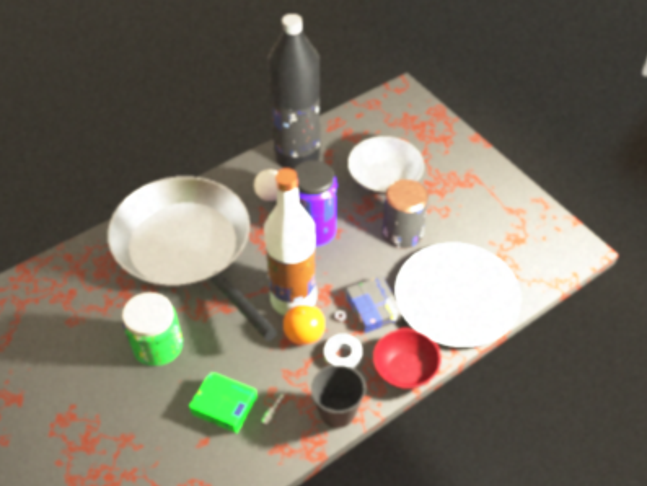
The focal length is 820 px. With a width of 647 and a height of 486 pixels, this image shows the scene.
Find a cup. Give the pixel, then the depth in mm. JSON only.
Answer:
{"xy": [338, 393], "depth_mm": 1285}

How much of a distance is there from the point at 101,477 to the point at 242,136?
5.505ft

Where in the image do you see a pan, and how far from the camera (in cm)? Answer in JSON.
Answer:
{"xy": [184, 238], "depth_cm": 148.6}

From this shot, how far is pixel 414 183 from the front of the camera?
1.427m

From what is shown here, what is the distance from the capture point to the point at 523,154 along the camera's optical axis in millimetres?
2698

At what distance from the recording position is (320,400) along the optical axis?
1264 mm

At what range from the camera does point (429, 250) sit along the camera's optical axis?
1.448 metres

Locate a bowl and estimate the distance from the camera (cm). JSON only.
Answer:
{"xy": [383, 163], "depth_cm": 160.1}

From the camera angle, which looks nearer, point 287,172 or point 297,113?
point 287,172

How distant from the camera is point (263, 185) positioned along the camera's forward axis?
4.942 ft

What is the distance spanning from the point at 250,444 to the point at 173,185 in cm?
52.1

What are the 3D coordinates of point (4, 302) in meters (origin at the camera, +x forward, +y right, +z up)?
(1.406, -0.530, -0.100)

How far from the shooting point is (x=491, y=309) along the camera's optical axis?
4.563 feet

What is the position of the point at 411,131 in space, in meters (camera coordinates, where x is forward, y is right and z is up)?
(1.664, 0.178, 0.224)

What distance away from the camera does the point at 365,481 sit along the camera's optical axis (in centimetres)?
199.8

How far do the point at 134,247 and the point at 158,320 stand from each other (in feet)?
0.825

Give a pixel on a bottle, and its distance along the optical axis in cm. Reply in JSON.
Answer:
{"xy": [294, 97], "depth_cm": 144.7}

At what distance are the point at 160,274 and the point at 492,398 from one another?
1.072 m

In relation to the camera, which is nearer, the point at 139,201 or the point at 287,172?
the point at 287,172

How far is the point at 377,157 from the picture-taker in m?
1.602
